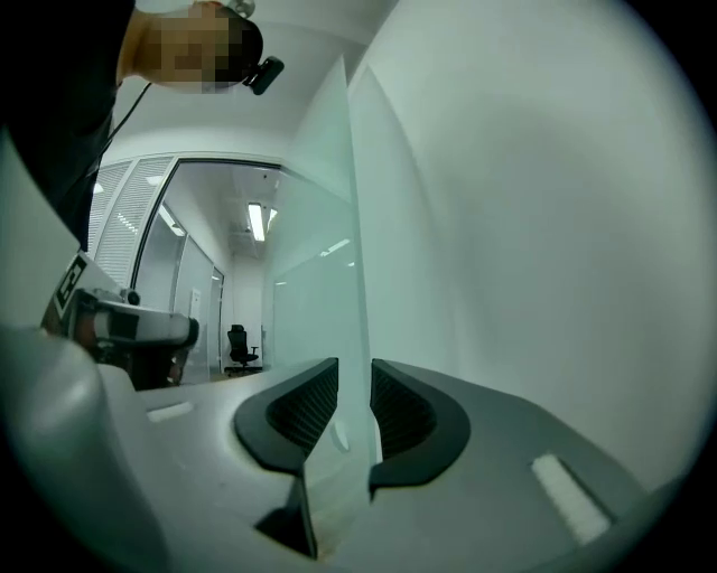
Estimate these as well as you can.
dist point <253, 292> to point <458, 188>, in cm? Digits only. 423
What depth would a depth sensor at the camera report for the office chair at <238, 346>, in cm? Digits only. 279
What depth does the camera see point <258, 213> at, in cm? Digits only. 224
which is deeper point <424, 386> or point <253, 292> point <253, 292>
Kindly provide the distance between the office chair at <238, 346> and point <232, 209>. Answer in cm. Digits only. 269
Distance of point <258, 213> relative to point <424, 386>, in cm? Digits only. 290
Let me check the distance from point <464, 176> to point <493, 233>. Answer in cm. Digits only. 9
